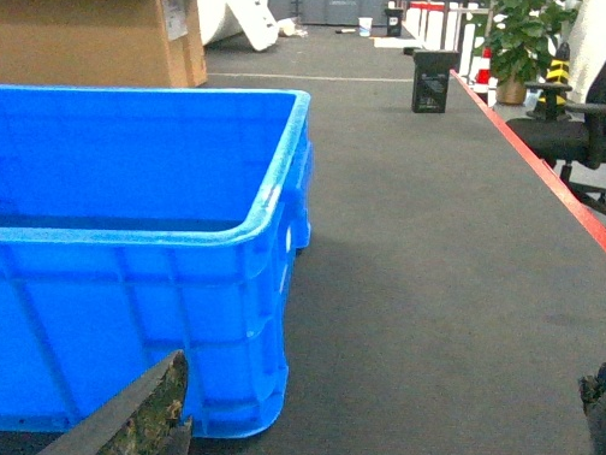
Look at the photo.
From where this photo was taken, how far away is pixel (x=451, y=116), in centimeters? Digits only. 109.6
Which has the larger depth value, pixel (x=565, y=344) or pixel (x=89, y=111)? pixel (x=89, y=111)
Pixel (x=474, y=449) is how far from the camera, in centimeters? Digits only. 32.0
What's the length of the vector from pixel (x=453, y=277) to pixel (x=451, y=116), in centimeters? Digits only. 69.2
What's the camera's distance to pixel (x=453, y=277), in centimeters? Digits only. 50.2
